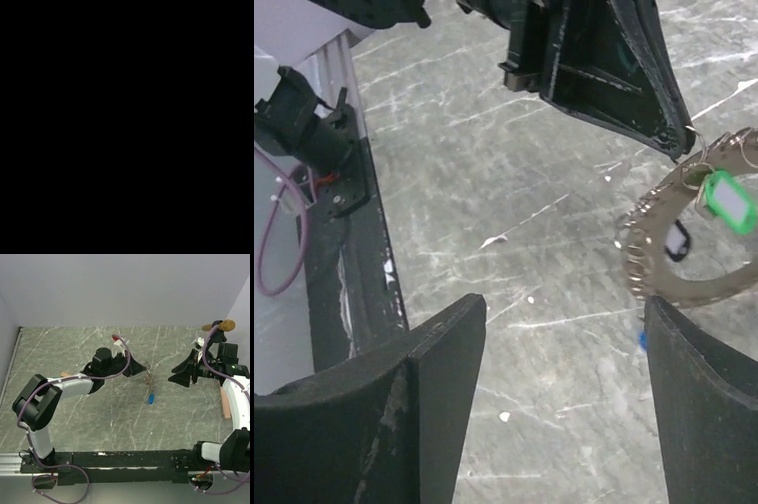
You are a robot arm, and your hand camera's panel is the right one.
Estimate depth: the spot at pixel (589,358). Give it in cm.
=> Roughly 38.4 centimetres from the viewpoint.
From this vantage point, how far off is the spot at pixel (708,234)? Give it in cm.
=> It's roughly 37.5 centimetres from the lens.
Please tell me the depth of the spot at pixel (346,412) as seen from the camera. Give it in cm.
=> The camera is 6.7 centimetres from the spot at pixel (346,412).
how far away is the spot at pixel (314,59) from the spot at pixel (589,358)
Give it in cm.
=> Looks like 73.7 centimetres.
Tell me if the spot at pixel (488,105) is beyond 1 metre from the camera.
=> no
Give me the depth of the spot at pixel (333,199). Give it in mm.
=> The depth is 633 millimetres.
